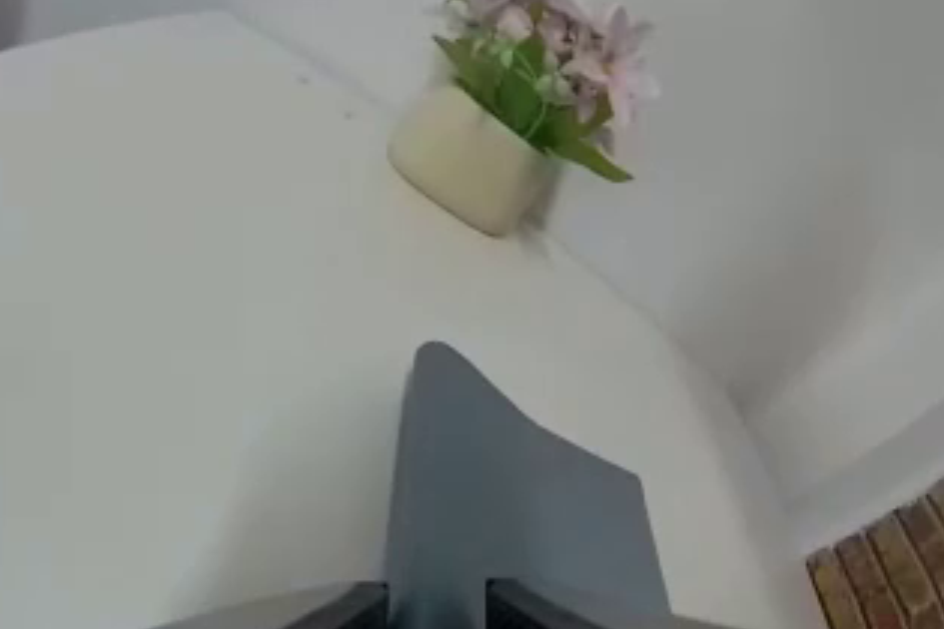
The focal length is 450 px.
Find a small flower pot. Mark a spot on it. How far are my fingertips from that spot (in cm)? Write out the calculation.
Where the fingertips would meet: pixel (469, 562), depth ~ 11.0 cm
Small flower pot: pixel (451, 151), depth ~ 31.8 cm
Forward = object depth - fingertip depth = 31.8 - 11.0 = 20.8 cm
Right of the fingertips ~ 0.1 cm
Down from the fingertips ~ -20.5 cm
Distance = sqrt(forward**2 + right**2 + down**2) = sqrt(20.8**2 + 0.1**2 + (-20.5)**2) = 29.2 cm
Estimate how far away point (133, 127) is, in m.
0.177
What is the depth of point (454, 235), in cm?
32.2
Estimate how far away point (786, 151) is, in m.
0.406
